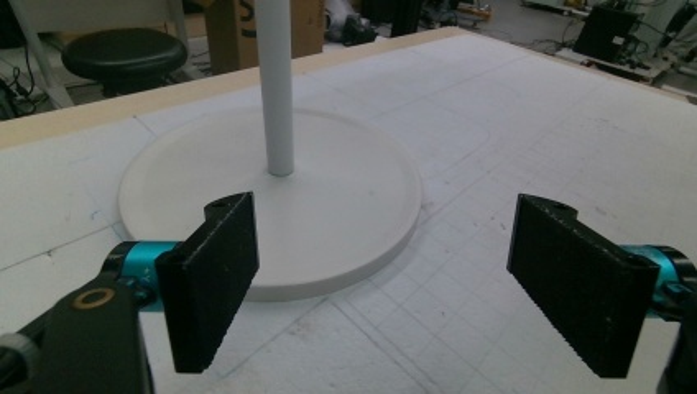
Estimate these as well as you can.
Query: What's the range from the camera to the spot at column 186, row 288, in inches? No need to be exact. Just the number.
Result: 3
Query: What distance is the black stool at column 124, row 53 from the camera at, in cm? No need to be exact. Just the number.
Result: 95
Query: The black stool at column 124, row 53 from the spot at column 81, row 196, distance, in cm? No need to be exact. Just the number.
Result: 92
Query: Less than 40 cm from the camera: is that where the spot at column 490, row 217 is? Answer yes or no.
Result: Yes
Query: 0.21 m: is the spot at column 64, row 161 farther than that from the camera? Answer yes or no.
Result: Yes
